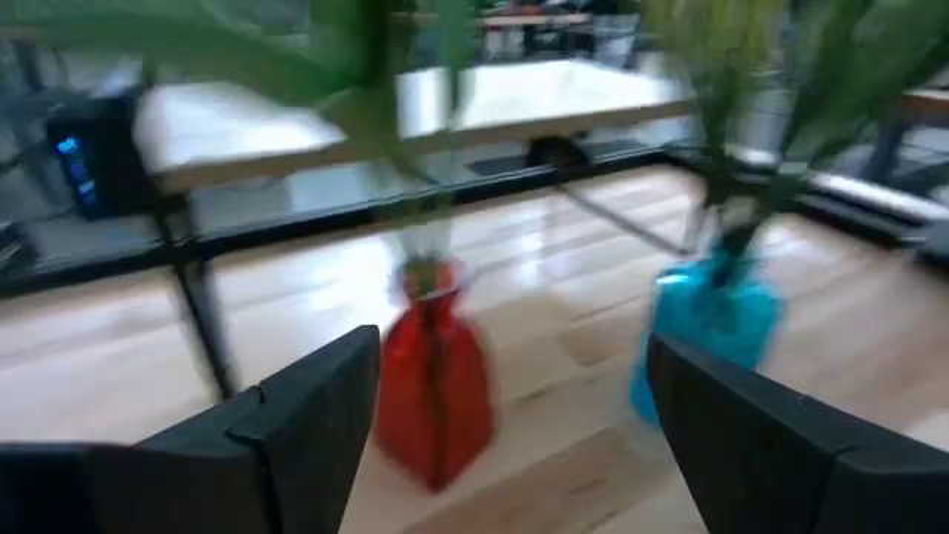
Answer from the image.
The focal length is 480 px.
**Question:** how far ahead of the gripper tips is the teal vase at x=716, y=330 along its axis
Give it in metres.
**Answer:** 0.132 metres

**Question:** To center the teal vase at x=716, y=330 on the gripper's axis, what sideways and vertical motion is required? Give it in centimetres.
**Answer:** right 11.6 centimetres, down 6.1 centimetres

